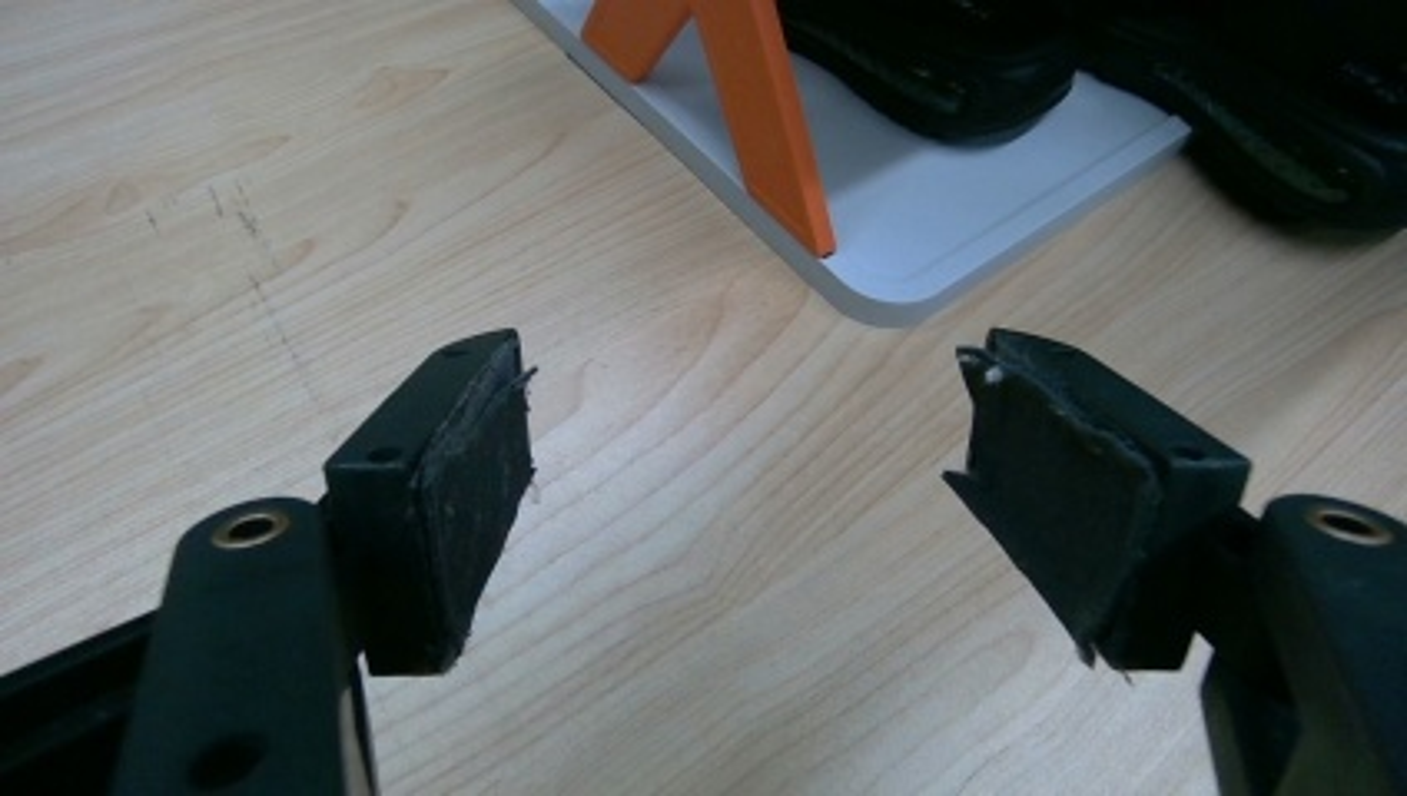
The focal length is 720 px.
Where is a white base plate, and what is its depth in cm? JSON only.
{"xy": [940, 207], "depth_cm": 24.6}
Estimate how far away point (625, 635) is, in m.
0.176
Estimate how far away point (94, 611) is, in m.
0.174
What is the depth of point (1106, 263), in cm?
24.6
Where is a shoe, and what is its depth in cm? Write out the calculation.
Position in the image: (960, 64)
Opposite edges: (831, 71), (1073, 71)
Size in pixels = 1073 - 831 = 242 px
Actual size ≈ 8.6 cm
Distance from the camera = focal length * actual size / size in pixels = 720 * 8.6 / 242 = 25.6 cm
